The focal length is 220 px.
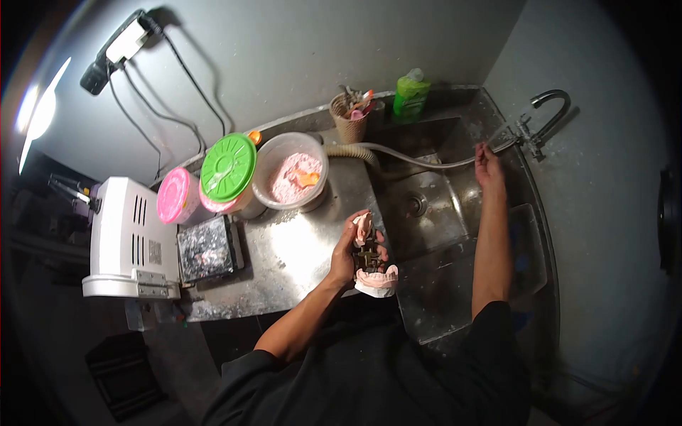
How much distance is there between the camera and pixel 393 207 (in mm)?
878

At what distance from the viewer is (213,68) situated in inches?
12.54

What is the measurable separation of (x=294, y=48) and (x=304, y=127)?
26.4 centimetres

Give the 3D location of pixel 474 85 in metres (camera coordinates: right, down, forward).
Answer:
(0.452, -0.457, 0.529)

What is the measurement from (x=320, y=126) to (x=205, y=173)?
35.6cm

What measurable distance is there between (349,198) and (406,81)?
1.190 feet

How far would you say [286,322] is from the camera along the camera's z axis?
1.201ft

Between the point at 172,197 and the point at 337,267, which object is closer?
the point at 337,267

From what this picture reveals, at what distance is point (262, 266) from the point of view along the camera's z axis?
22.91 inches

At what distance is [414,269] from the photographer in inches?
21.58

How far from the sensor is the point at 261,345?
349 mm

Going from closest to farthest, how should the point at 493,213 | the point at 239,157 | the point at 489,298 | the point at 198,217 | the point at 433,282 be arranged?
the point at 489,298 < the point at 493,213 < the point at 239,157 < the point at 433,282 < the point at 198,217

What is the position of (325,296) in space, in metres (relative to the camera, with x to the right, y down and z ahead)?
(-0.030, 0.138, 0.382)

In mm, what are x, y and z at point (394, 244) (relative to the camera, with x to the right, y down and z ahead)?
(206, 92, 832)

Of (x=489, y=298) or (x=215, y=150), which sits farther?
(x=215, y=150)

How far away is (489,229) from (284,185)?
1.534 ft

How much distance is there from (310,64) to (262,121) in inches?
8.85

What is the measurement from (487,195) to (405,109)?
1.122 feet

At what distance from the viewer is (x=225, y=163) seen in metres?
0.447

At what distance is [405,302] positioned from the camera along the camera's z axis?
20.94 inches

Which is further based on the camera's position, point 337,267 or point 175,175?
point 175,175

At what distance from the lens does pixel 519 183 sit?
1.615 ft

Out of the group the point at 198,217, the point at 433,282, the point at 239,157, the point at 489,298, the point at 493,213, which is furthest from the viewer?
the point at 198,217
